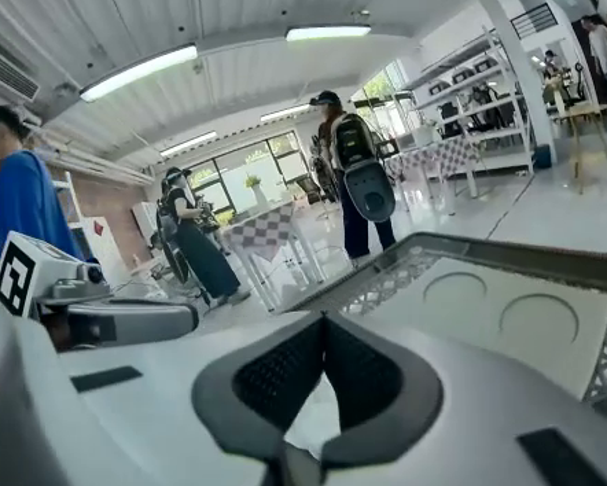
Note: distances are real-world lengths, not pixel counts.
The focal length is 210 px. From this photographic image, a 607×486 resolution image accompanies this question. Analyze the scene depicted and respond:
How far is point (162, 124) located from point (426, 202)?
4537mm

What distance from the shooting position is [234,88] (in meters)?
2.874

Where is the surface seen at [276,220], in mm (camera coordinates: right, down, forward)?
(-221, -182, 1690)

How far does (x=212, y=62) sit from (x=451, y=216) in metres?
3.521

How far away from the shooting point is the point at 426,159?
69.78 inches

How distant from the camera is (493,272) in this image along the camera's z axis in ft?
0.668

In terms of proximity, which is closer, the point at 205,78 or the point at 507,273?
the point at 507,273

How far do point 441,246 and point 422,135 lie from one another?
223.5 cm

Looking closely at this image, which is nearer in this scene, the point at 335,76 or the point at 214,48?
the point at 214,48

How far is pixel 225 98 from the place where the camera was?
3073 mm

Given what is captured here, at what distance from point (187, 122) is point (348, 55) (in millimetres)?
3221

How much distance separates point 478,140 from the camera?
5.918 ft

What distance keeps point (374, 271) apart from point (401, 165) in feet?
7.127

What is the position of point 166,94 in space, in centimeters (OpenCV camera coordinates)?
(-206.6, -205.1, 229.3)

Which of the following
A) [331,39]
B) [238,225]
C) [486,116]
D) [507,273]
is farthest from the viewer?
[486,116]

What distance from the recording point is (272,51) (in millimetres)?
2218

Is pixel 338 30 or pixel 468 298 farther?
pixel 338 30

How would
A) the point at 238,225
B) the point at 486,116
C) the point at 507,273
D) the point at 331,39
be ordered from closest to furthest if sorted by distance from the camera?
1. the point at 507,273
2. the point at 238,225
3. the point at 331,39
4. the point at 486,116

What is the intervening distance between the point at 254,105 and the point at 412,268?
4299mm

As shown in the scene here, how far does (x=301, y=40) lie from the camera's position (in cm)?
212.1

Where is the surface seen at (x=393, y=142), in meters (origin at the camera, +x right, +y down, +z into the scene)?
(1.155, -1.295, 2.311)

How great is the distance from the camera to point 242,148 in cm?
452.6

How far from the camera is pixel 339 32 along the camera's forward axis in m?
1.695
